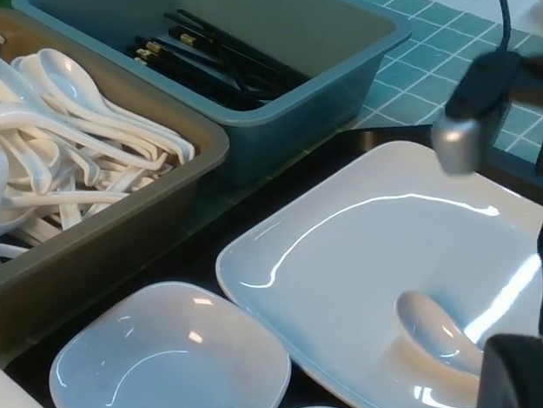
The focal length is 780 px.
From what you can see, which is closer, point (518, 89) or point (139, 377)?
point (518, 89)

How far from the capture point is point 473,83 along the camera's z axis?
1.300ft

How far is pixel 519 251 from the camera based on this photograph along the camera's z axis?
577 mm

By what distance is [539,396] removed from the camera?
0.324 feet

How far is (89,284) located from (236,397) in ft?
0.405

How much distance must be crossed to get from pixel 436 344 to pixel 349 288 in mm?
75

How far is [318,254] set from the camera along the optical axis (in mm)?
566

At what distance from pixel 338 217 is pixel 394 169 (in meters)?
0.074

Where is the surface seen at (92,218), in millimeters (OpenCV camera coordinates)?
(-107, 9, 466)

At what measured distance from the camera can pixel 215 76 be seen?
0.747m

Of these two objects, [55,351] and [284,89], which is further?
[284,89]

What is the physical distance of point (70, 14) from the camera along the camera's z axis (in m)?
0.737

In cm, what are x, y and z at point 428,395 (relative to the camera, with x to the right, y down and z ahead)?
(9.3, 11.4, 47.4)

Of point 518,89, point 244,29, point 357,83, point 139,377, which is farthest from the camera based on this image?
point 244,29

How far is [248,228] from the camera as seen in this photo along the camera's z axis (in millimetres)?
584

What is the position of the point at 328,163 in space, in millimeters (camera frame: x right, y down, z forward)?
(48, -34, 658)

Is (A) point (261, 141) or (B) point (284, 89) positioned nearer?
(A) point (261, 141)

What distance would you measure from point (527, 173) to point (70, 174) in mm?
348

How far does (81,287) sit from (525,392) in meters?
0.426

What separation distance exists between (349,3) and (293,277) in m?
0.286

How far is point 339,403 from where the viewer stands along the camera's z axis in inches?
18.35

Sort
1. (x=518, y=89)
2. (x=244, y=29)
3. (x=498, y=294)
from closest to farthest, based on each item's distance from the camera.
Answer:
1. (x=518, y=89)
2. (x=498, y=294)
3. (x=244, y=29)

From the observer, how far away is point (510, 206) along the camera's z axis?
0.609 m
